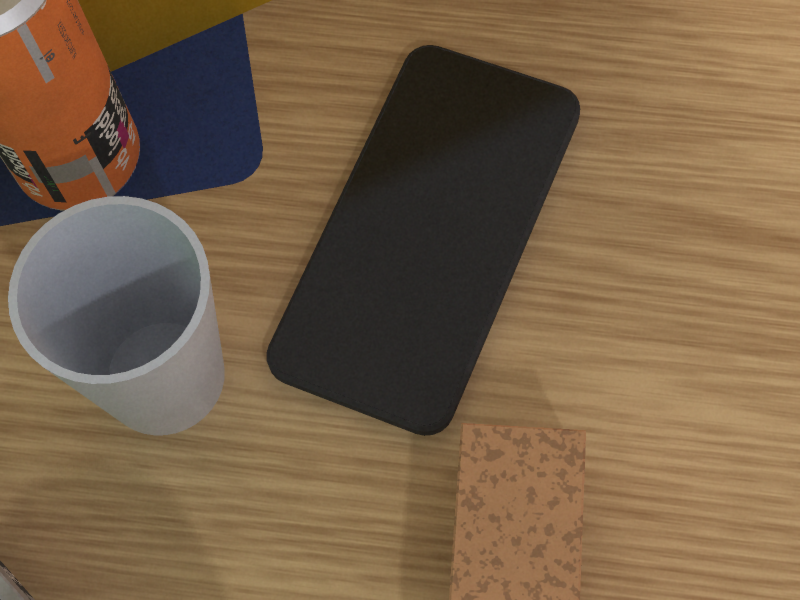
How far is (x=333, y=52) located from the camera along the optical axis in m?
0.633

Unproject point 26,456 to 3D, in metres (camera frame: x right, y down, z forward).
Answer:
(-0.142, 0.060, 0.573)

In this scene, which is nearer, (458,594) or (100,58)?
(458,594)

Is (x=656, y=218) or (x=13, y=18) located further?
(x=656, y=218)

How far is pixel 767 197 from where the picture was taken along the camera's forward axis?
0.595 m

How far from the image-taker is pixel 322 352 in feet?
1.879

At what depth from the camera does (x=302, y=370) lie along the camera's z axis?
0.570m

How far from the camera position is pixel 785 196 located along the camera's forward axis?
594mm

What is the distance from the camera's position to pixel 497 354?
22.70 inches

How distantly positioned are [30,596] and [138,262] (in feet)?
0.418

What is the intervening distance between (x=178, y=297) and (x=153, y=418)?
4.9cm

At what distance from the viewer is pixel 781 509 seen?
547 mm

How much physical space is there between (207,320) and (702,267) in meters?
0.200

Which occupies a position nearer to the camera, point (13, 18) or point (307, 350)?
point (13, 18)

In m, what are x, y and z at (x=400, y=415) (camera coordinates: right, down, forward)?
(0.000, 0.043, 0.561)

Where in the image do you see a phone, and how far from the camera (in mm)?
[424,240], 588 mm

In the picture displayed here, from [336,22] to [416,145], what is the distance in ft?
0.241

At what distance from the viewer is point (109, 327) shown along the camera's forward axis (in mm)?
571
